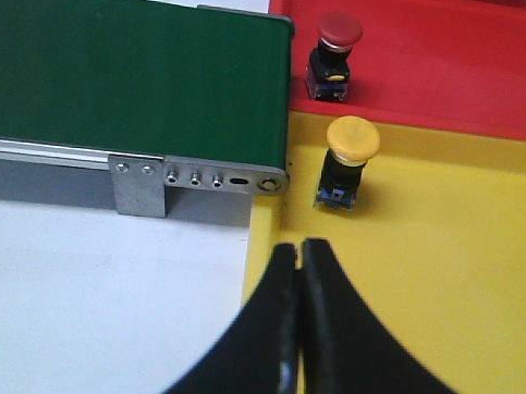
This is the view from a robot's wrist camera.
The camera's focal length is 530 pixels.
How far should the jaws open to grab the red button near (339, 27)?
3.5 centimeters
Tell me the width of the yellow button near (353, 136) in the real world.
3.6 centimeters
Any idea how far the red tray near (467, 49) is from the red button near (339, 27)?
19.4 centimeters
